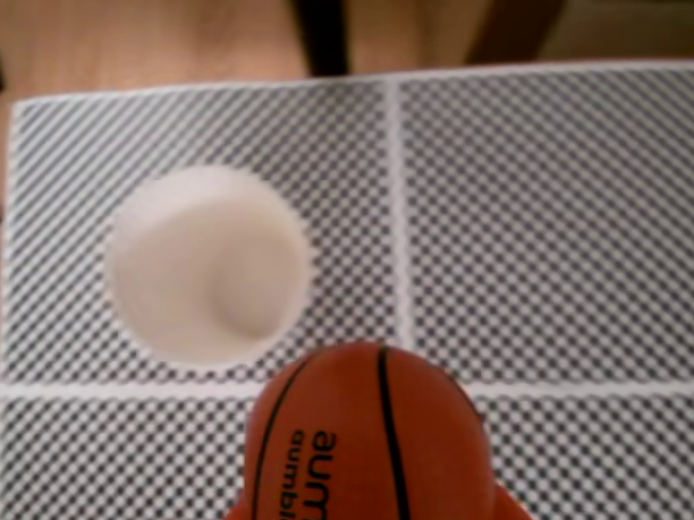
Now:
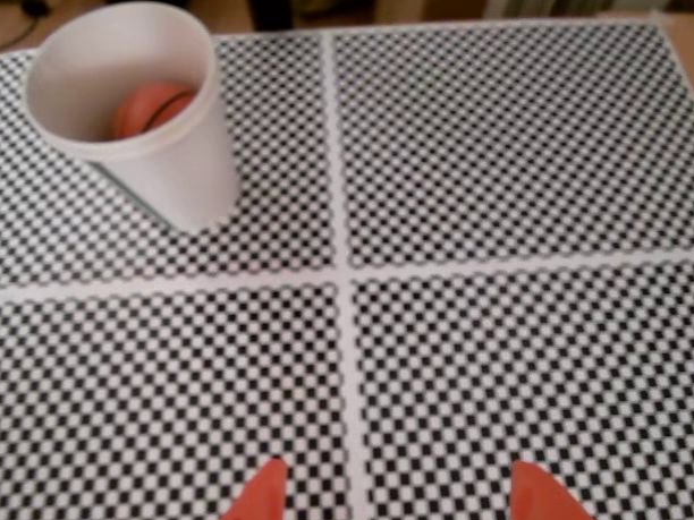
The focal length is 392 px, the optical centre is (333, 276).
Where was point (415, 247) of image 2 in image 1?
[484, 362]
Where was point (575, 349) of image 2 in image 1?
[617, 471]
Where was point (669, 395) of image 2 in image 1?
[689, 511]
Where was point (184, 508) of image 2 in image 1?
out of view
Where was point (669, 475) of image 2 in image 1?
out of view
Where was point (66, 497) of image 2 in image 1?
out of view
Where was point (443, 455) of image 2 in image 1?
out of view
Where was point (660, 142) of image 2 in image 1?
out of view
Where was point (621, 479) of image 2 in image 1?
out of view
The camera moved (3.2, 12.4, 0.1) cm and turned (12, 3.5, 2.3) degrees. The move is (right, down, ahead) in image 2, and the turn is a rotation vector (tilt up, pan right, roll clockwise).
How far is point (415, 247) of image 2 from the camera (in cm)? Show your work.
Same point in image 1: (484, 362)
Lens distortion: small
With the camera's turn undone = (484, 362) rotated by (-12, -3.5, -2.3) degrees = (472, 444)
Disparity in y = 444 - 247 = 197 px
Pixels from centre = 444 - 276 = 168 px
Depth = (focal length * move down - pixels from centre * move ahead) / disparity = (392 * 12.4 - 168 * 0.1) / 197 = (4860.8 - 16.8) / 197 = 4844 / 197 = 24.6 cm
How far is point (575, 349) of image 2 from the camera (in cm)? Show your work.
Same point in image 1: (617, 471)
Lens distortion: small
With the camera's turn undone = (617, 471) rotated by (-12, -3.5, -2.3) degrees = (626, 562)
Disparity in y = 562 - 349 = 213 px
Pixels from centre = 562 - 276 = 286 px
Depth = (focal length * move down - pixels from centre * move ahead) / disparity = (392 * 12.4 - 286 * 0.1) / 213 = (4860.8 - 28.6) / 213 = 4832.2 / 213 = 22.7 cm
